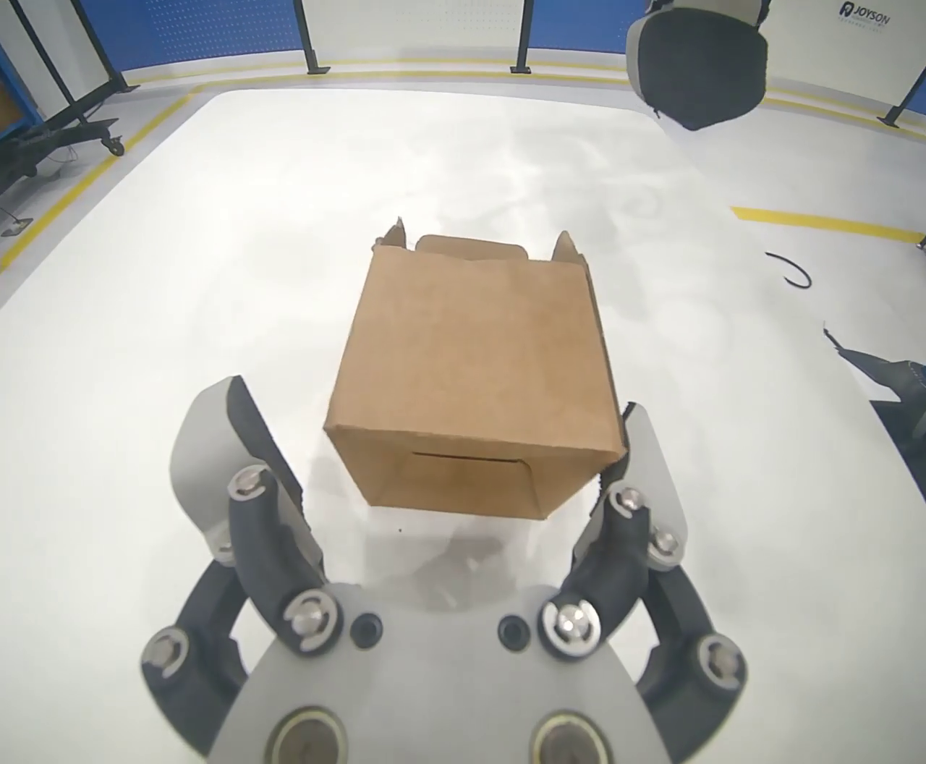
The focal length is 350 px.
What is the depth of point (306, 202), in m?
0.29
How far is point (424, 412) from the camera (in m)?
0.09
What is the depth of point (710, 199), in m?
0.33
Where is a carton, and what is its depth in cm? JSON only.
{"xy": [468, 376], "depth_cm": 9.7}
